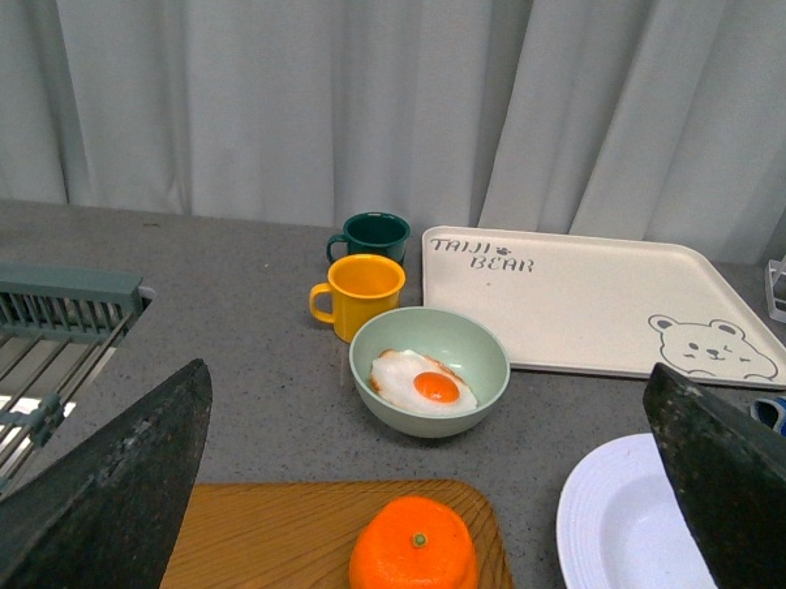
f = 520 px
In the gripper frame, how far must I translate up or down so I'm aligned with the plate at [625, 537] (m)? The up/down offset of the plate at [625, 537] from the tool axis, in the tool frame, is 0.272 meters down.
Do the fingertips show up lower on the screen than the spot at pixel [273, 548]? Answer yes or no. No.
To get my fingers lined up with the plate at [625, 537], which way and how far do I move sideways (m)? Compared with the fingertips, the plate at [625, 537] sits off to the side by 0.167 meters to the right.
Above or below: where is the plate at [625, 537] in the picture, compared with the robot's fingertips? The plate at [625, 537] appears below the robot's fingertips in the picture.
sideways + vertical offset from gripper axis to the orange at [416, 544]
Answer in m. The sideways and vertical offset from the gripper's axis to the orange at [416, 544] is 0.012 meters to the right and 0.201 meters down.
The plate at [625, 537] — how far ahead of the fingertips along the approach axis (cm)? Moving straight along its axis, the tool tip reaches the level of the plate at [625, 537] after 14.7 centimeters.
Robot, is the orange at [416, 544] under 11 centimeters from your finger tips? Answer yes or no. No
